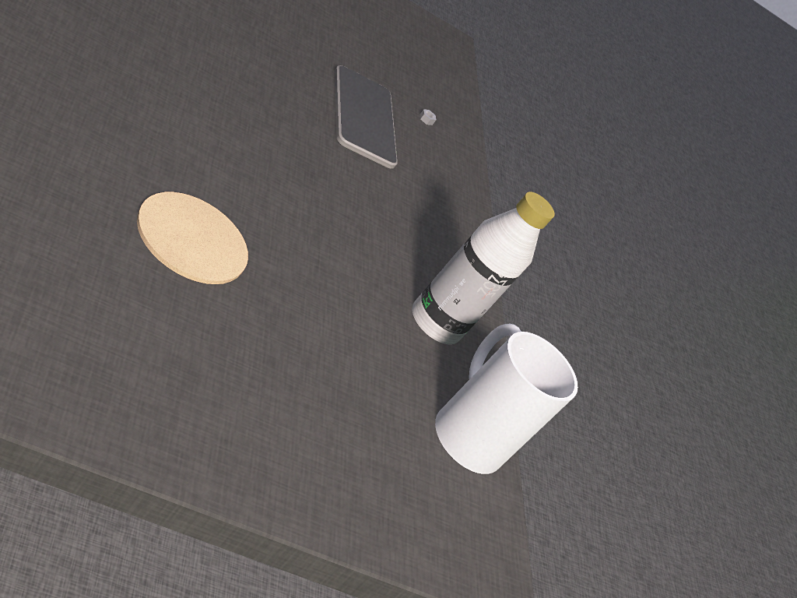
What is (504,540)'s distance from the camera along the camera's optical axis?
2.899 feet

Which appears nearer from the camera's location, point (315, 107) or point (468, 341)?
point (468, 341)

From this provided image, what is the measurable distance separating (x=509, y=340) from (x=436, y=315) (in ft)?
0.41

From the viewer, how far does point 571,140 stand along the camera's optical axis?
3.22 metres

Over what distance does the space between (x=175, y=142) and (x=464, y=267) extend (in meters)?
0.27

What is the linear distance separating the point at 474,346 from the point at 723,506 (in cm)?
152.9

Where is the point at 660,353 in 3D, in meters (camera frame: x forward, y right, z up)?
(2.674, 0.614, -0.129)

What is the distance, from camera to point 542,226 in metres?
0.95

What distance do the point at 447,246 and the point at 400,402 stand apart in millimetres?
249

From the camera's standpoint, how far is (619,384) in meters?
2.48

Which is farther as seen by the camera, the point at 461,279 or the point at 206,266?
the point at 461,279

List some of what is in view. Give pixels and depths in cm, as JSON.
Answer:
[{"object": "bottle", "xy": [482, 270], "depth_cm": 96.1}, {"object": "phone", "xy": [364, 117], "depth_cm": 118.8}]

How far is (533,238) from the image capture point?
0.95 m

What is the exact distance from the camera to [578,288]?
2.66m

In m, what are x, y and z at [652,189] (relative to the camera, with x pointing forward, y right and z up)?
(3.311, 0.738, 0.317)

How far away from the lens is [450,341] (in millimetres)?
1013

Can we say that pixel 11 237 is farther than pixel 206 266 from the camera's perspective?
No

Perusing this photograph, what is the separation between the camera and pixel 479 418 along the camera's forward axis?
89.1 centimetres
